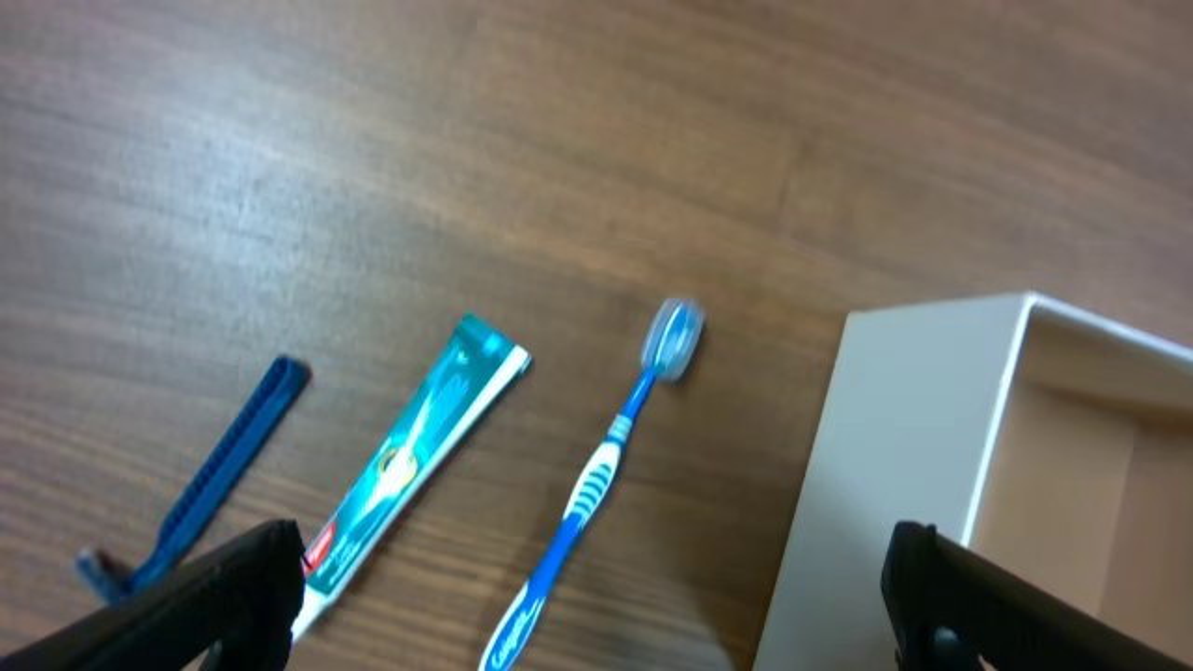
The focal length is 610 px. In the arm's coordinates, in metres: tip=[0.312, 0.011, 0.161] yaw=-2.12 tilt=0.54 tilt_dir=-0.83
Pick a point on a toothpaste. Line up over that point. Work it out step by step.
Toothpaste: pixel (481, 362)
Spot straight below the gripper: (528, 436)
Gap right in the picture ≈ -0.021 m
Gap up in the picture ≈ 0.032 m
Picture right, in the arm's axes = (cos(yaw), sin(yaw)) = (cos(-2.12), sin(-2.12)) = (-0.522, -0.853)
Picture up, in the arm's axes = (-sin(yaw), cos(yaw)) = (0.853, -0.522)
Move = gap right * picture right + gap up * picture up = -0.021 * (-0.522, -0.853) + 0.032 * (0.853, -0.522) = (0.038, 0.001) m
Target = tip + move = (0.312, 0.011) + (0.038, 0.001) = (0.350, 0.012) m
Length of the move = sqrt(0.038^2 + 0.001^2) = 0.038 m
Lined up to begin with (within 0.02 m)? 0.038 >= 0.02, so no
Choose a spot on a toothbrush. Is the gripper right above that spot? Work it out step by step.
Toothbrush: pixel (673, 336)
Spot straight below the gripper: (528, 436)
Gap right in the picture ≈ 0.060 m
Gap up in the picture ≈ 0.044 m
Picture right, in the arm's axes = (cos(yaw), sin(yaw)) = (cos(-2.12), sin(-2.12)) = (-0.522, -0.853)
Picture up, in the arm's axes = (-sin(yaw), cos(yaw)) = (0.853, -0.522)
Move = gap right * picture right + gap up * picture up = 0.060 * (-0.522, -0.853) + 0.044 * (0.853, -0.522) = (0.006, -0.074) m
Target = tip + move = (0.312, 0.011) + (0.006, -0.074) = (0.318, -0.063) m
Length of the move = sqrt(0.006^2 + (-0.074)^2) = 0.074 m
Lined up (within 0.02 m)? 0.074 >= 0.02, so no
